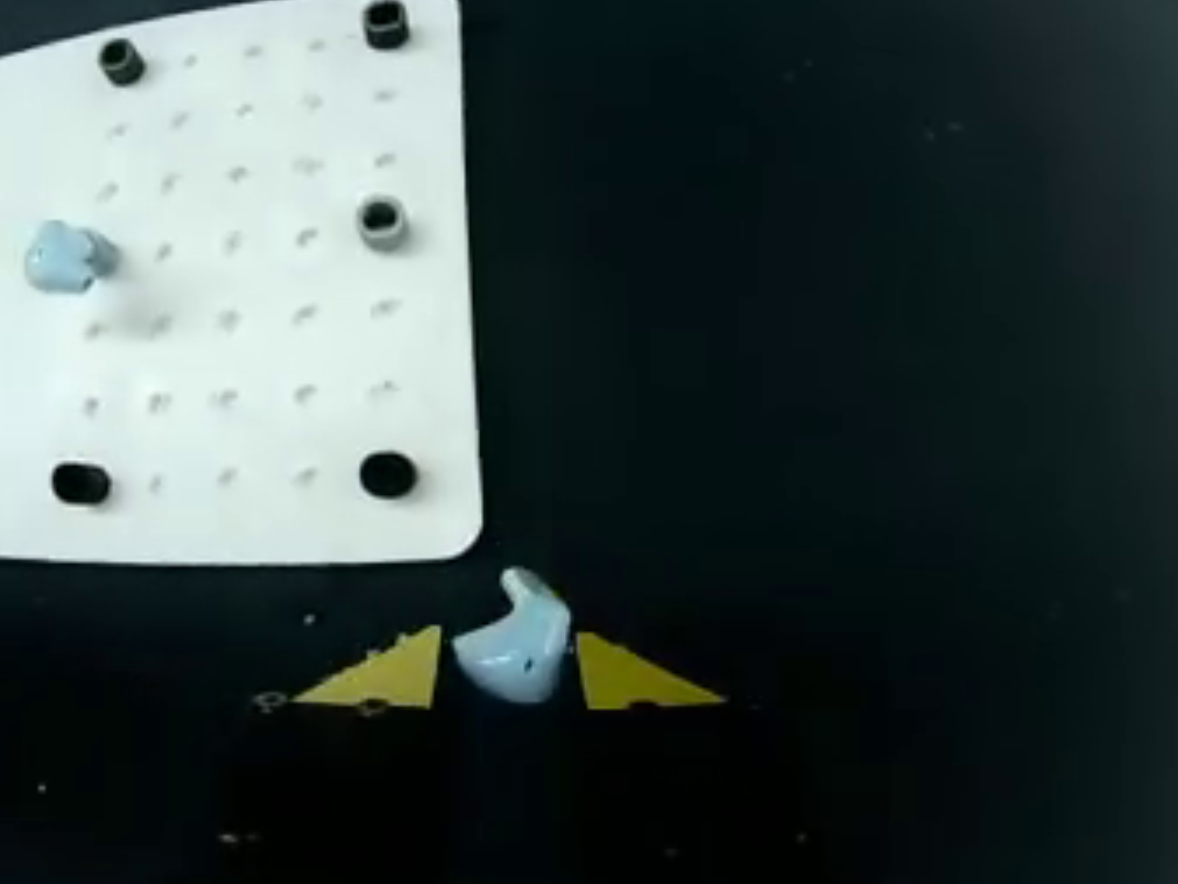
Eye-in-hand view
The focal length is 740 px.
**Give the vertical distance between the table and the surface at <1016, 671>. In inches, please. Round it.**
Approx. 0 inches.

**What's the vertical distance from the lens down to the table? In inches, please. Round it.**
Approx. 7 inches.

